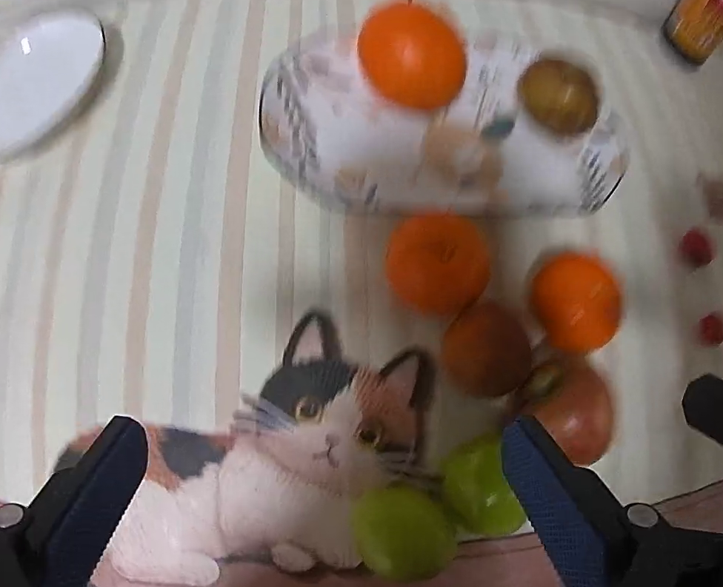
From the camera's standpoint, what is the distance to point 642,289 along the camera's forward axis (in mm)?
303

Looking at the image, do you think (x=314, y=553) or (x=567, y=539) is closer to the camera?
(x=567, y=539)

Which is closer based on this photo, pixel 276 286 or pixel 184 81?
pixel 276 286

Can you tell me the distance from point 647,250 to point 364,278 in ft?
0.754

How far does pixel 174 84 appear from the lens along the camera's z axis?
1.062ft

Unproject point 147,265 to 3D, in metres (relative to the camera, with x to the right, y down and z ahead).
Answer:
(-0.146, -0.019, 0.286)

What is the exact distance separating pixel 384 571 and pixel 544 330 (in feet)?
0.555

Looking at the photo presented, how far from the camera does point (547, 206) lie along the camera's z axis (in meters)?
0.292

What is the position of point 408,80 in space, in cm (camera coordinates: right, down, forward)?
(3.2, -13.4, 26.5)

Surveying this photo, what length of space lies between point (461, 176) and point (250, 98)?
17.1cm

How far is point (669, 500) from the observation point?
10.42 inches

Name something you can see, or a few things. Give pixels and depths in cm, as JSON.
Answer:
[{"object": "red apple", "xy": [578, 412], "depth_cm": 22.0}, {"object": "patterned oval plate", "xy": [319, 135], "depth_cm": 30.7}, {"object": "empty white plate", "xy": [30, 86], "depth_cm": 31.1}, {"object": "brown fruit", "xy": [486, 349], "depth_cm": 23.7}, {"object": "brownish apple", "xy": [558, 95], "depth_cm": 27.4}]

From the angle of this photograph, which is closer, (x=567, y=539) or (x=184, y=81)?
(x=567, y=539)

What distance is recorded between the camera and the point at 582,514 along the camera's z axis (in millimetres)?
71

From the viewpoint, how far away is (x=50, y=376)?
0.857 feet

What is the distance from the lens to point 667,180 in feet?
1.083

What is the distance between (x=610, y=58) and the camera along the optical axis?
14.22 inches

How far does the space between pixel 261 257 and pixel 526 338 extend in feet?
0.567
